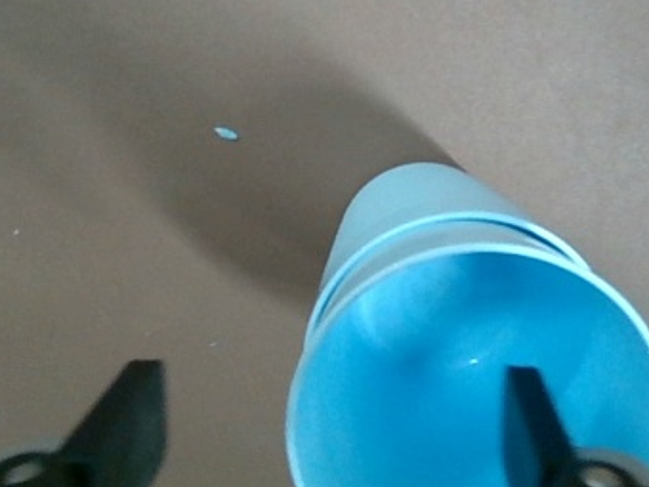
Question: Work out how far the gripper fingertips are from the light-blue cup at <447, 289>. Report lengths in centimeters.
Answer: 9.5 cm away.

